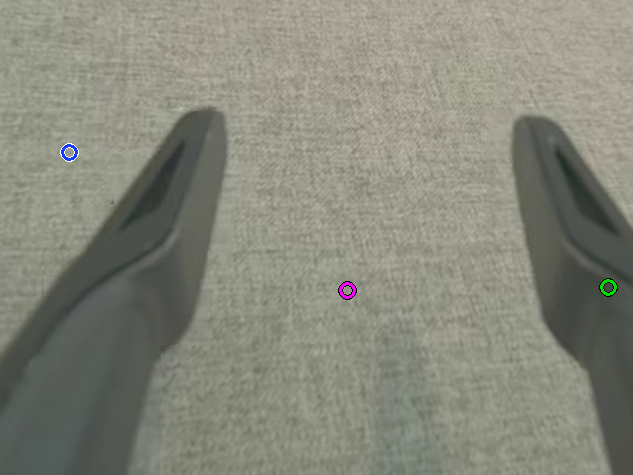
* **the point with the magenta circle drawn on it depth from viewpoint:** 14.0 cm
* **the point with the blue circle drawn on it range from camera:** 14.0 cm
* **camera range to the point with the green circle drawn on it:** 7.5 cm
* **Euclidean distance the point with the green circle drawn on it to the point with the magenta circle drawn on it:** 6.9 cm
